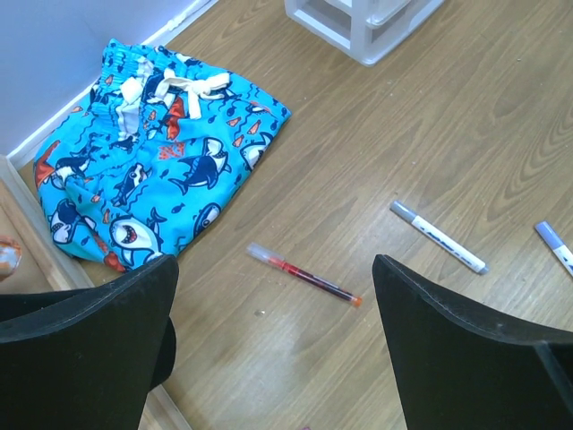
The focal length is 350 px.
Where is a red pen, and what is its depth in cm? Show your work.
Location: (269, 257)
Edge pixels: (248, 246), (360, 303)
Apparent size = √((360 - 248)² + (303 - 246)²) = 126 px
True size ≈ 14.3 cm
Depth = focal length × true size / apparent size = 350 × 14.3 / 126 = 39.7 cm
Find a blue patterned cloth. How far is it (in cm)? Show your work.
Location: (146, 161)
Edge pixels: (83, 258), (208, 66)
Apparent size = √((208 - 83)² + (258 - 66)²) = 229 px
True size ≈ 29.7 cm
Depth = focal length × true size / apparent size = 350 × 29.7 / 229 = 45.4 cm
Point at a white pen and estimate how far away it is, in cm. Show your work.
Location: (406, 214)
Edge pixels: (392, 204), (486, 271)
Apparent size = √((486 - 392)² + (271 - 204)²) = 115 px
True size ≈ 12.2 cm
Depth = focal length × true size / apparent size = 350 × 12.2 / 115 = 37.1 cm
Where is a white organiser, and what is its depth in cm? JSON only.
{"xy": [364, 29], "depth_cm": 42.8}
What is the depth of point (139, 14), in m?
0.53
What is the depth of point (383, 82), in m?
0.47
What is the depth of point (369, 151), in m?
0.44
